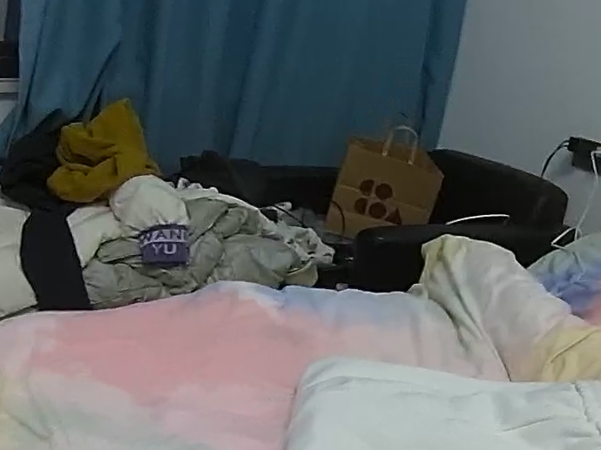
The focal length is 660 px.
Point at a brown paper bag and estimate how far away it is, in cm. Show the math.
Position in the image: (390, 182)
Edge pixels: (334, 188), (438, 170)
Size in the image = √((438 - 334)² + (188 - 170)²) = 106 px
Real size ≈ 32.9 cm
Depth = focal length × real size / size in the image = 660 × 32.9 / 106 = 204.8 cm
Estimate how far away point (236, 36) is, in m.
1.88
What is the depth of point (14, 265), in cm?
124.5
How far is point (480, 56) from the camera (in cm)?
217.3
